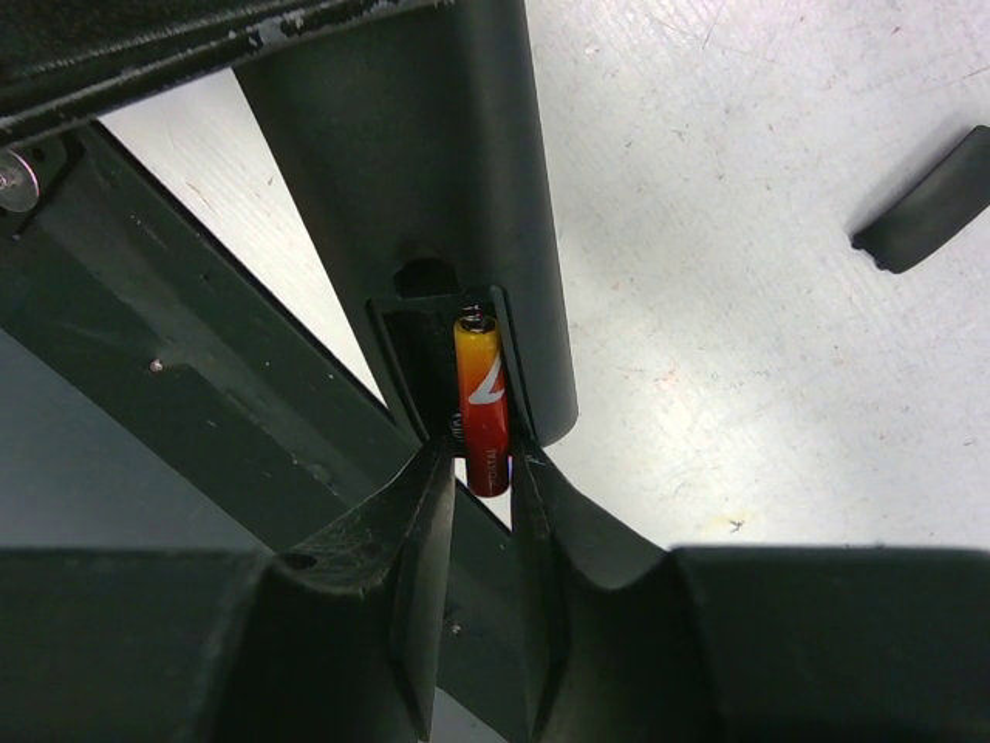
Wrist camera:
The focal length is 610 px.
Query: Tell me how far the end effector's fingertips are from the small red-to-yellow cylindrical battery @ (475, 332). Use cm. Answer in a sentence.
Result: Measured at the fingertips, my distance to the small red-to-yellow cylindrical battery is 3.8 cm.
